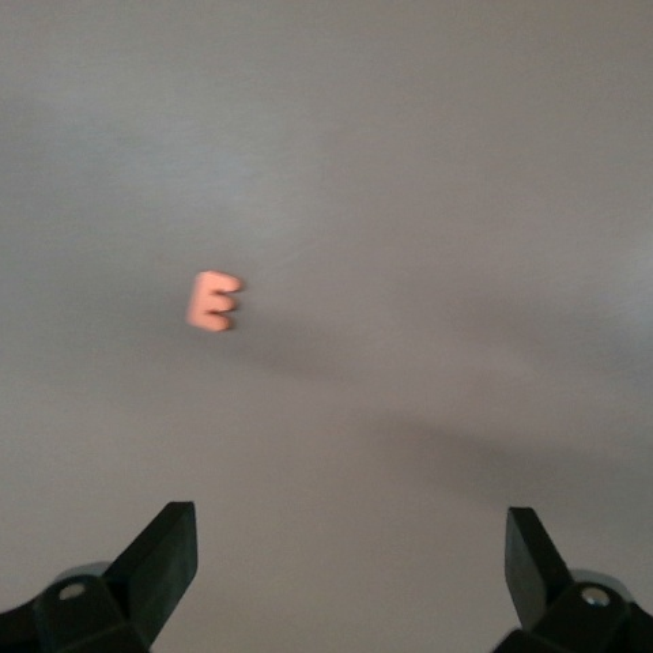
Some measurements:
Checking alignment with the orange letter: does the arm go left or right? left
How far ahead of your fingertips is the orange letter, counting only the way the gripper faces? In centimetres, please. 14.3 cm
